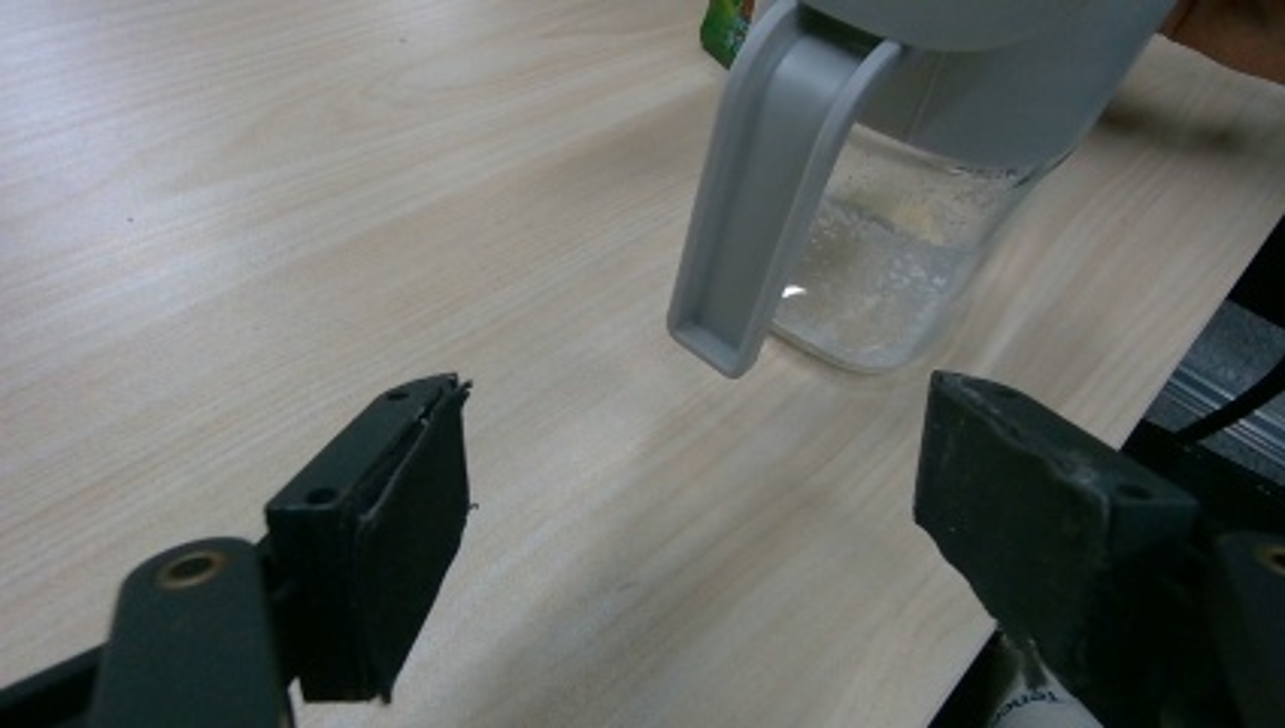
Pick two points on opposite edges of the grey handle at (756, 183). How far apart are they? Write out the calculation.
True span ≈ 2.2 cm
Edges: (706, 159), (813, 210)
Span in the image = √((813 - 706)² + (210 - 159)²) = 119 px
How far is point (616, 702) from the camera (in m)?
0.124
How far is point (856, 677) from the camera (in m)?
0.131
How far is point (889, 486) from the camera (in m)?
0.159
